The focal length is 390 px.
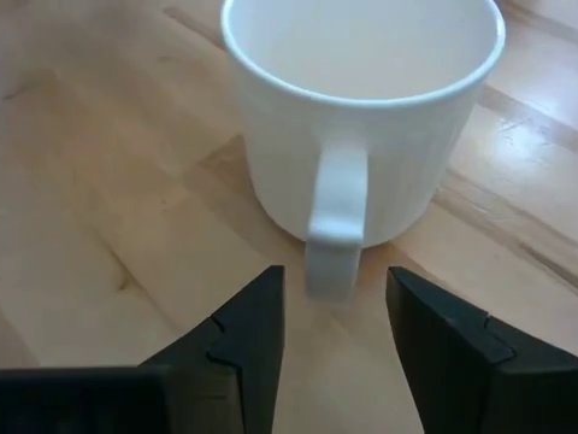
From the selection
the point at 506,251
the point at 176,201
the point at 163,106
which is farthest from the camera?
the point at 163,106

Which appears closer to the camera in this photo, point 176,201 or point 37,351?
point 37,351

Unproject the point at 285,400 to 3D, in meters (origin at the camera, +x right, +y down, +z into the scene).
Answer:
(-0.001, 0.066, 0.143)

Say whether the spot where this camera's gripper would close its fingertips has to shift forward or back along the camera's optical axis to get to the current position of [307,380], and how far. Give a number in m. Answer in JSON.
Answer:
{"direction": "forward", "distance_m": 0.038}

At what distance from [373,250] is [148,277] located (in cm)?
9.9

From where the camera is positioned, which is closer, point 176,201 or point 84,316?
point 84,316

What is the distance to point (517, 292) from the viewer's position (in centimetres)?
16.2

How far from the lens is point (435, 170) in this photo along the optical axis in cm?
13.2

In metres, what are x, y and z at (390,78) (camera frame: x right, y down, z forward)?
(0.043, -0.058, 0.163)

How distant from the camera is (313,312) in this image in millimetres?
160

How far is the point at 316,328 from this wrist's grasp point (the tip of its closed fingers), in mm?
55

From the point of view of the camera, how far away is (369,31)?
153mm

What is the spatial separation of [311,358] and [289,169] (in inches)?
2.91

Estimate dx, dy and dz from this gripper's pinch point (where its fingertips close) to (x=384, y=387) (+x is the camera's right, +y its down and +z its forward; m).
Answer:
(0.019, 0.045, 0.035)

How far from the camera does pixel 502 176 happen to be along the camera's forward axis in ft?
0.64

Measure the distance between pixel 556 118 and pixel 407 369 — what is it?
0.651ft

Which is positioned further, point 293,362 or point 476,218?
point 476,218

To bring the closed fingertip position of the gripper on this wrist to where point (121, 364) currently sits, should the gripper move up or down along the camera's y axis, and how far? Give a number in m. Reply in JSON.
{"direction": "down", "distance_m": 0.038}

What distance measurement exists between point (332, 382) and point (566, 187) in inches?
5.97

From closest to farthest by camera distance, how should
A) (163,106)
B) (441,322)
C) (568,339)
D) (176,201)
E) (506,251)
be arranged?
1. (441,322)
2. (568,339)
3. (506,251)
4. (176,201)
5. (163,106)

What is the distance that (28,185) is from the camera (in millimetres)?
202

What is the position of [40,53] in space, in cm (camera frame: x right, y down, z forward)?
(-16.1, -10.6, 26.1)

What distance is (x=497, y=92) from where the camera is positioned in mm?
229

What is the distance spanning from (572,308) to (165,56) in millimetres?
262

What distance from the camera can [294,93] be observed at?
0.10 meters

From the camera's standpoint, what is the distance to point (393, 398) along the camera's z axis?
0.14 m

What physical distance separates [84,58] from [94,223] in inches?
5.21
